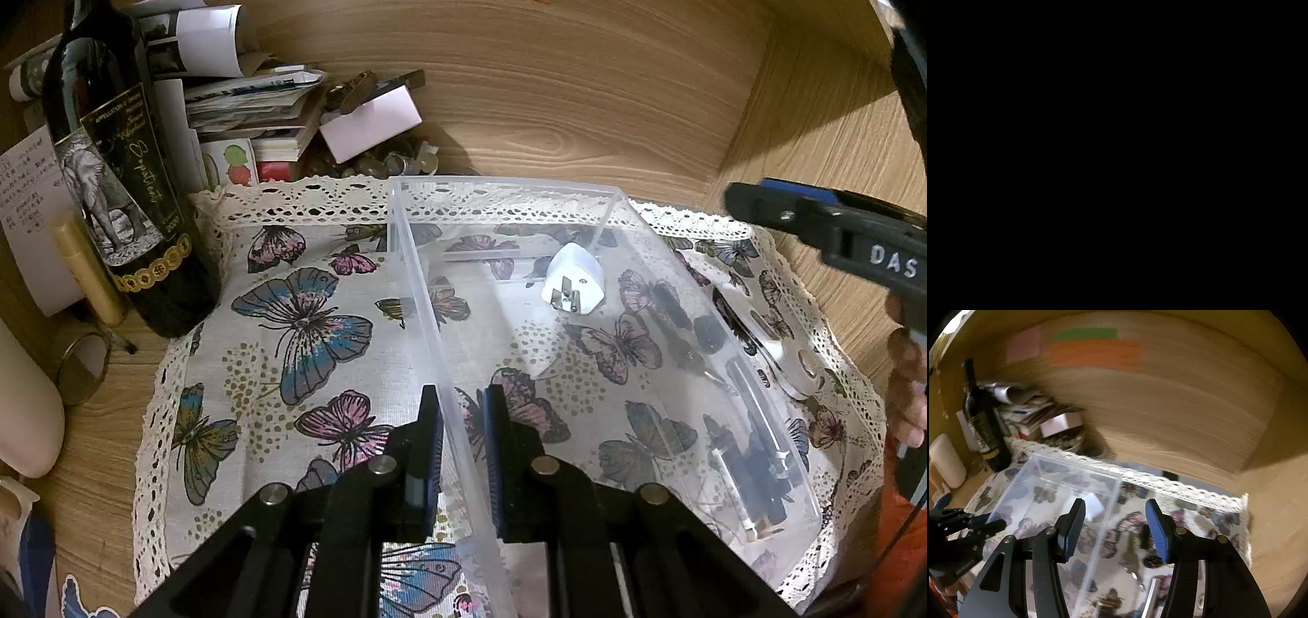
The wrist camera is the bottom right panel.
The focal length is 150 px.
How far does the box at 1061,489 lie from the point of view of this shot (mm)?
273 mm.
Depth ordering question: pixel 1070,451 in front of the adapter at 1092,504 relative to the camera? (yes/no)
No.
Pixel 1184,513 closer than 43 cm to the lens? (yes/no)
Yes.
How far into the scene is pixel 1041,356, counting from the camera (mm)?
243 mm.
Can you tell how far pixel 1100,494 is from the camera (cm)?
27 cm.
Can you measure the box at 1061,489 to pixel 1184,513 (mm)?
247 mm.
